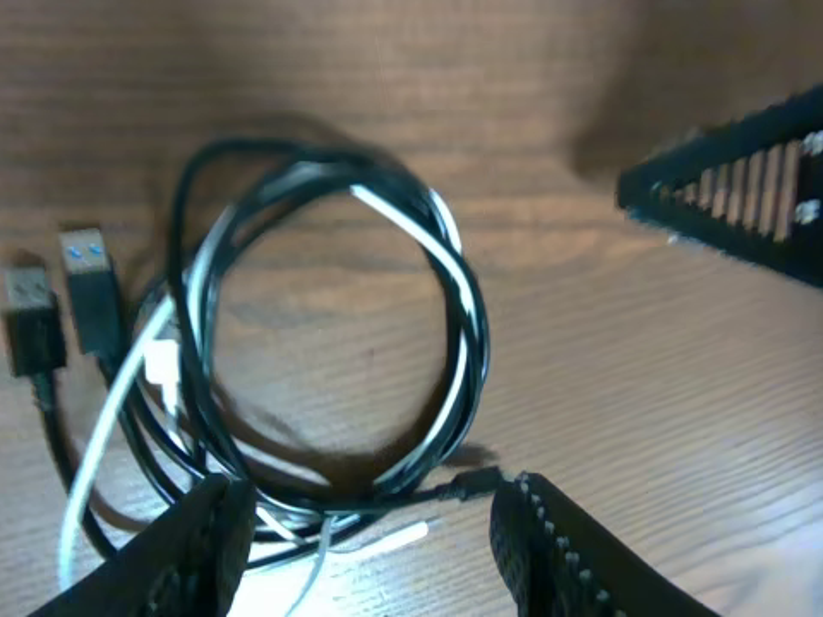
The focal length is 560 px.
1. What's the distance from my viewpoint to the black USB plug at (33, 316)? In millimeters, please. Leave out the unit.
177
